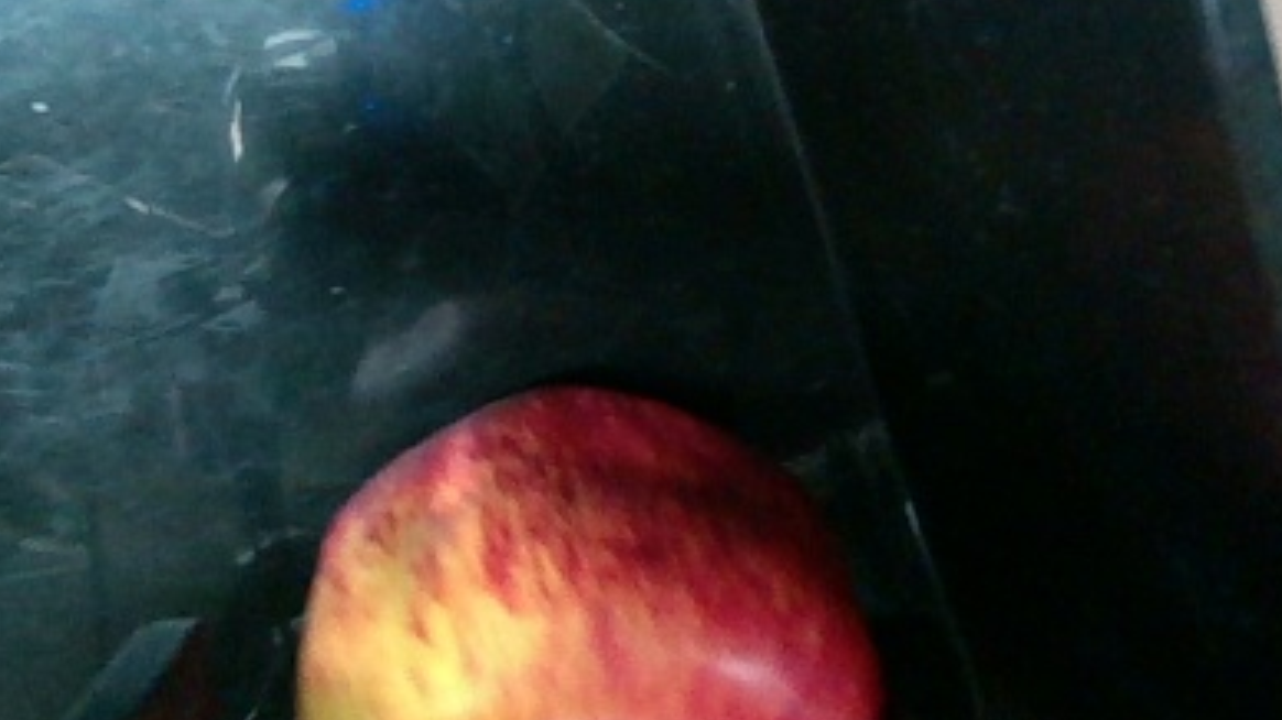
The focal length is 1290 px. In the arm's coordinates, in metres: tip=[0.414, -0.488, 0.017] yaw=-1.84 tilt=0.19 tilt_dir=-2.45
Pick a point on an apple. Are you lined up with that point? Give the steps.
Apple: pixel (586, 685)
Going straight down, the gripper lands at: (544, 660)
Offset right in the image ~ 0.001 m
Offset up in the image ~ 0.027 m
Image right, in the arm's axes = (cos(yaw), sin(yaw)) = (cos(-1.84), sin(-1.84)) = (-0.266, -0.964)
Image up, in the arm's axes = (-sin(yaw), cos(yaw)) = (0.964, -0.266)
Move = offset right * image right + offset up * image up = 0.001 * (-0.266, -0.964) + 0.027 * (0.964, -0.266) = (0.026, -0.008) m
Target = tip + move = (0.414, -0.488) + (0.026, -0.008) = (0.440, -0.496) m
Distance to move = sqrt(0.026**2 + (-0.008)**2) = 0.027 m
Lined up (within 0.02 m)? 0.027 >= 0.02, so no
